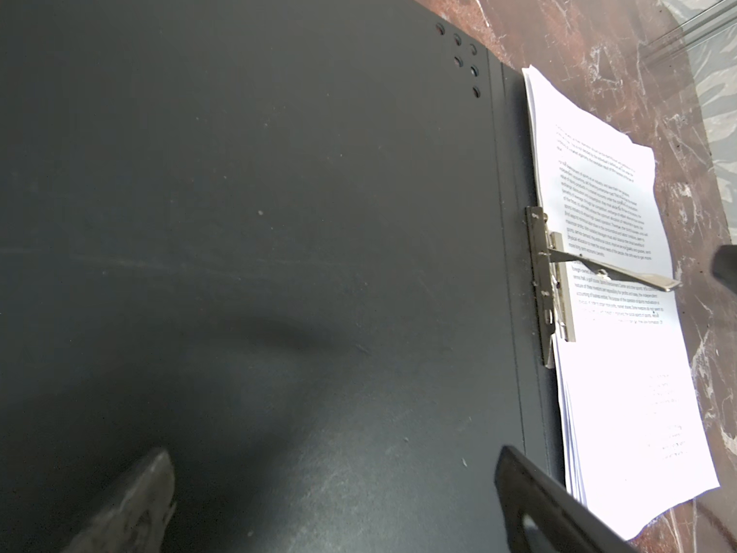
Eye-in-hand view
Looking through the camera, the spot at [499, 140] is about 229 mm away.
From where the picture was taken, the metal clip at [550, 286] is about 222 mm away.
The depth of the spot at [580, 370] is 237 mm.
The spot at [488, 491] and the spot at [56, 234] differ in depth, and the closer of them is the spot at [56, 234].
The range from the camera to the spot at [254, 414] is 108 mm.
